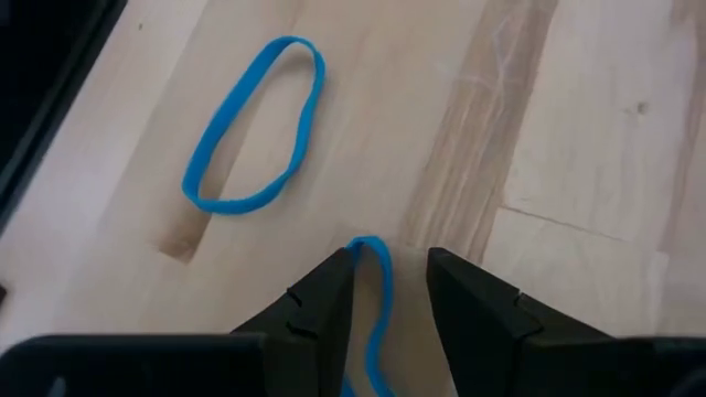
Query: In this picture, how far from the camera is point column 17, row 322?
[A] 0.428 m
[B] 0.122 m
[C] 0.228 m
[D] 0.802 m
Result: B
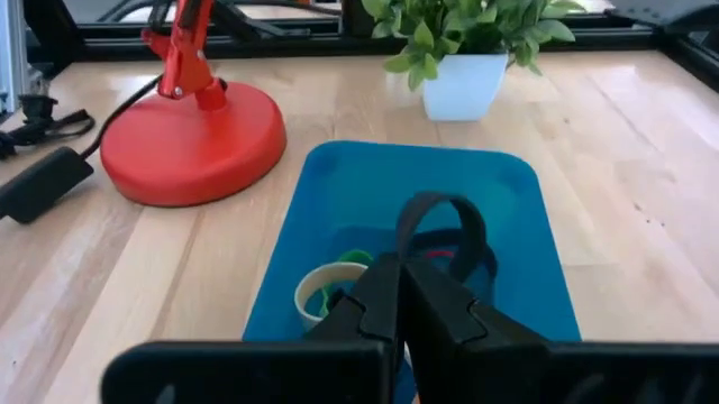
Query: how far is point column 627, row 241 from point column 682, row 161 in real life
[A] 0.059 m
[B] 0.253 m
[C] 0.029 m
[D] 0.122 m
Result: D
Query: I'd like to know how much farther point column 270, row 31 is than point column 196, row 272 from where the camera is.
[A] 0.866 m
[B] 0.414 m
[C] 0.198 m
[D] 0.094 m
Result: C
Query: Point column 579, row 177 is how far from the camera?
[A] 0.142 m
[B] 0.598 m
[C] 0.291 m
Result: C
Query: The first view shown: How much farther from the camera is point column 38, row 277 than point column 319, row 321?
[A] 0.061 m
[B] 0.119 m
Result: A
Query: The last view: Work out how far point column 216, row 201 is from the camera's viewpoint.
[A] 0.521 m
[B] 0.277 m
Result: B
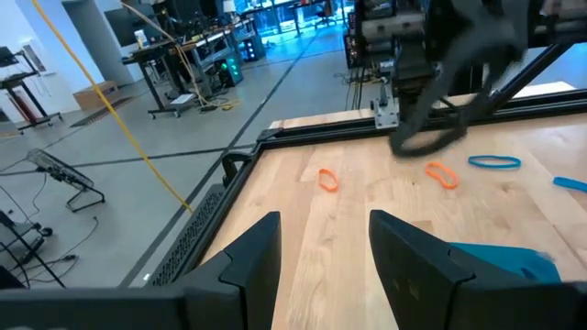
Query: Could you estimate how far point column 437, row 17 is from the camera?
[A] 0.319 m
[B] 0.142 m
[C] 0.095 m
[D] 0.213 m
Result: D
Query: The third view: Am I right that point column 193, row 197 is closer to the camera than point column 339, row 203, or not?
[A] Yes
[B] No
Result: B
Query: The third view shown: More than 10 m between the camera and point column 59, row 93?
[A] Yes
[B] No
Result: B
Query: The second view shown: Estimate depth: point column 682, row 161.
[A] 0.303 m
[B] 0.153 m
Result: A
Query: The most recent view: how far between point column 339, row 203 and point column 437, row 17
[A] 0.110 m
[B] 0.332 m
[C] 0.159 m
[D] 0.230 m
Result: B
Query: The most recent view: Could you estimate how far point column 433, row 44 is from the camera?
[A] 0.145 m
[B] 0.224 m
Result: B
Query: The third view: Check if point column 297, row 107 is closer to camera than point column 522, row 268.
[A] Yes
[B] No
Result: B
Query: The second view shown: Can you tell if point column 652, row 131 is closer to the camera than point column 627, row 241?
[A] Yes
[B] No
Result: B
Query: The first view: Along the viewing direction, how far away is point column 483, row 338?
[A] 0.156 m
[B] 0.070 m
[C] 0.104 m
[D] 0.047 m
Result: B
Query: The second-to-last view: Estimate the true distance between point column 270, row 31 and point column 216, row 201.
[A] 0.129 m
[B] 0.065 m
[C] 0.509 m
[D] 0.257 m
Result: D
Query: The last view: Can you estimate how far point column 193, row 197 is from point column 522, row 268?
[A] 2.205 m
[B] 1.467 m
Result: A
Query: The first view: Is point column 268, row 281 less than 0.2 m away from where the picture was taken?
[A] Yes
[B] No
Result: A
